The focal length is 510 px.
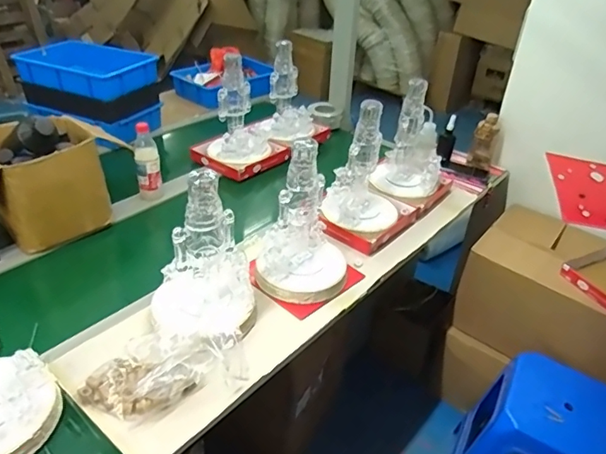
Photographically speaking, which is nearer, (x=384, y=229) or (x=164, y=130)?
(x=384, y=229)

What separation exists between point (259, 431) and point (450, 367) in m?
0.740

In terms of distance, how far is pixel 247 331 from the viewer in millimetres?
1015

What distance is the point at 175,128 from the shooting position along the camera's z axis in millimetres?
1983

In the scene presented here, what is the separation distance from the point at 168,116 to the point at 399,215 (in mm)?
1070

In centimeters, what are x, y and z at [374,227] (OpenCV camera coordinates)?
(18.4, 0.1, 131.1)

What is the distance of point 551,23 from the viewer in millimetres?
1522

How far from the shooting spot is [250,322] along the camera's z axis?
1.033 metres

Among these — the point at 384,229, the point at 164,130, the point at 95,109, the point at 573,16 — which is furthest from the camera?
the point at 164,130

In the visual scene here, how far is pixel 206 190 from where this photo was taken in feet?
2.950

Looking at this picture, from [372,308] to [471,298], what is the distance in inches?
16.16

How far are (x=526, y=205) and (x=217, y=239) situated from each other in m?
1.214

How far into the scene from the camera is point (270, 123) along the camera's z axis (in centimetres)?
175.0

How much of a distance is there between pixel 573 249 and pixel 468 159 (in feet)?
1.441

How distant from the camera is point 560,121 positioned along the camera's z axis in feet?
5.305

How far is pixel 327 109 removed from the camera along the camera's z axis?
6.401 feet

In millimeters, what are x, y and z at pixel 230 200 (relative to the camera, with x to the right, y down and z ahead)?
(-229, -85, 1606)

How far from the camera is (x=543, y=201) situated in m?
1.707

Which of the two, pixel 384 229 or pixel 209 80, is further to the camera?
pixel 209 80

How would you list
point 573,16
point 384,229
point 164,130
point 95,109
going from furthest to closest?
point 164,130
point 95,109
point 573,16
point 384,229

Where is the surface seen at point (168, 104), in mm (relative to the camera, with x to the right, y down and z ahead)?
(-532, -485, 2001)

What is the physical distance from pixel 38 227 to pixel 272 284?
567 millimetres

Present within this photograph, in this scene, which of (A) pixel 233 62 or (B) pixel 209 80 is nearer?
(A) pixel 233 62
